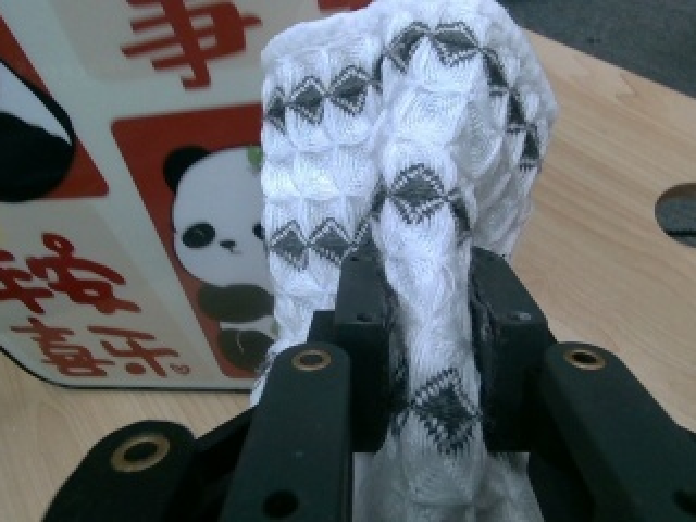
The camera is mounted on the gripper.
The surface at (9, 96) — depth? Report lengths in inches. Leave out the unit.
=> 6.9
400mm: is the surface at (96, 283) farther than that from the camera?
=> No
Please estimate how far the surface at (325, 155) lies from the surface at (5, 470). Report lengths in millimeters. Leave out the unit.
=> 346
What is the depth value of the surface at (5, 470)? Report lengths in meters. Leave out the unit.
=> 0.320
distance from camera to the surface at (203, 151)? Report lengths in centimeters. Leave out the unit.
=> 17.7
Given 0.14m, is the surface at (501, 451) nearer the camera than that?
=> Yes
